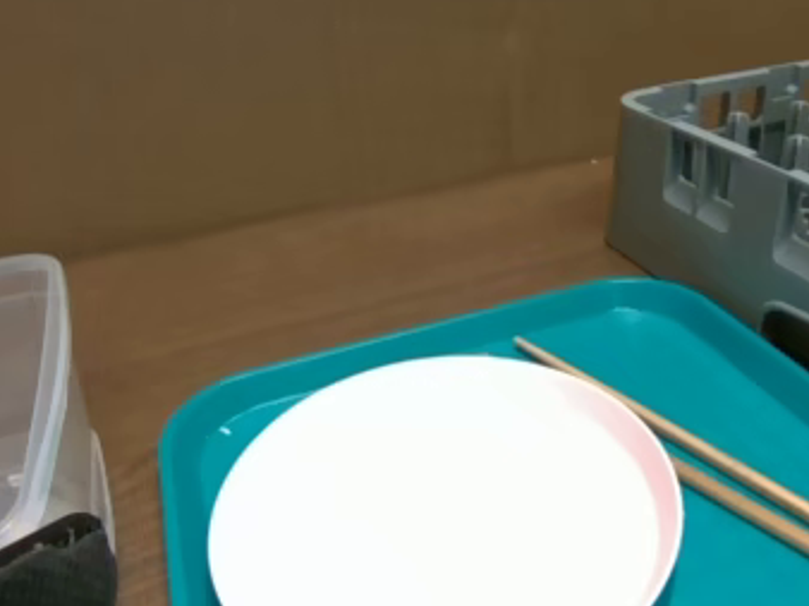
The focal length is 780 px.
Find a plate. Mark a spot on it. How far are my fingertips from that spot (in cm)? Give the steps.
Where the fingertips would meet: pixel (484, 557), depth ≈ 9.5 cm
Plate: pixel (443, 540), depth ≈ 31.3 cm
Forward = object depth - fingertip depth = 31.3 - 9.5 = 21.8 cm
Right of the fingertips ≈ -1.8 cm
Down from the fingertips ≈ 7.0 cm
Total distance = √(forward² + right² + down²) = √(21.8² + (-1.8)² + 7.0²) = 23.0 cm
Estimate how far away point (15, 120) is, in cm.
51.4
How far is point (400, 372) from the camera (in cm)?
38.3
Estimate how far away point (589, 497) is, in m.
0.327
